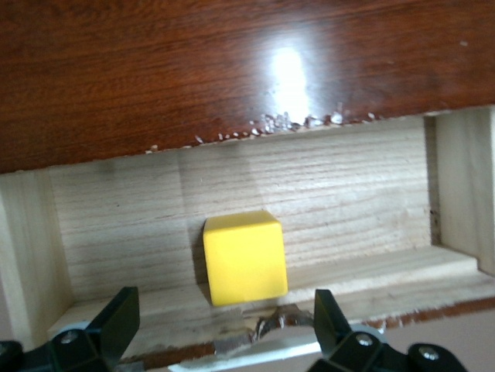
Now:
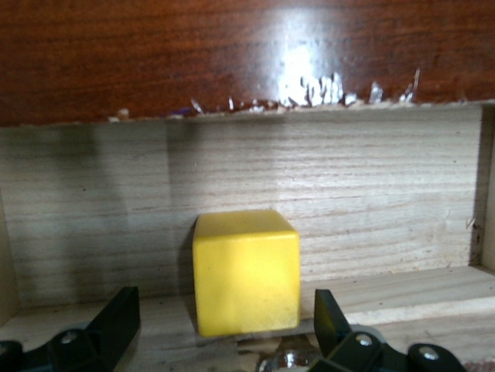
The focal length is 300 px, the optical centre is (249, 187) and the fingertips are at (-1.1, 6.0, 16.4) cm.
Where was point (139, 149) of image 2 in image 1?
[158, 171]
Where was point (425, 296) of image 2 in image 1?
[389, 268]
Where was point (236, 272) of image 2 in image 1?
[236, 254]
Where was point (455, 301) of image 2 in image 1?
[414, 270]
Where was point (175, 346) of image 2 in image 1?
[195, 317]
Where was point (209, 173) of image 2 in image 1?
[212, 185]
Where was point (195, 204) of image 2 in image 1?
[203, 210]
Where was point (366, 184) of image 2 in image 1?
[337, 184]
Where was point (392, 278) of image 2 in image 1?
[366, 259]
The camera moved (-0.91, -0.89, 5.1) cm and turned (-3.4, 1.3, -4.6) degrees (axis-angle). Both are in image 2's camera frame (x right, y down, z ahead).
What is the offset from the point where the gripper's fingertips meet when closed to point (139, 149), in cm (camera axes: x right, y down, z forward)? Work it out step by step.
Same point in image 1: (158, 171)
Lens distortion: small
Corrected for the turn = (158, 171) rotated by (3.4, -1.3, 4.6) degrees = (152, 145)
Shift in x = 152 - 139 = 13 px
Pixels from centre = 152 - 249 = -97 px
Depth = (focal length × move right - pixels from centre × move ahead) / shift = (300 × (-0.91) - (-97) × 5.1) / 13 = (-273 - (-494.7)) / 13 = 221.7 / 13 = 17.1 cm
Right of the camera = (x - centre x) × depth / focal length = (139 - 249) × 17.1 / 300 = -6.3 cm
Down from the camera = (y - centre y) × depth / focal length = (149 - 187) × 17.1 / 300 = -2.2 cm
From the fingertips = (right, down, depth) - fingertips = (-6.3, -2.2, 17.1) - (-1.1, 6.0, 16.4) = (-5.2, -8.2, 0.7) cm
Between the fingers? no
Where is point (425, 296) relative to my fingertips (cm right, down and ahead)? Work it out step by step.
Same point in image 1: (389, 268)
Lens distortion: small
Corrected for the turn = (389, 268) rotated by (3.4, -1.3, 4.6) degrees = (373, 259)
Shift in x = 373 - 425 = -52 px
Pixels from centre = 373 - 249 = 124 px
Depth = (focal length × move right - pixels from centre × move ahead) / shift = (300 × (-0.91) - 124 × 5.1) / (-52) = (-273 - 632.4) / (-52) = -905.4 / (-52) = 17.4 cm
Right of the camera = (x - centre x) × depth / focal length = (425 - 249) × 17.4 / 300 = 10.2 cm
Down from the camera = (y - centre y) × depth / focal length = (296 - 187) × 17.4 / 300 = 6.3 cm
From the fingertips = (right, down, depth) - fingertips = (10.2, 6.3, 17.4) - (-1.1, 6.0, 16.4) = (11.3, 0.3, 1.0) cm
Between the fingers? no
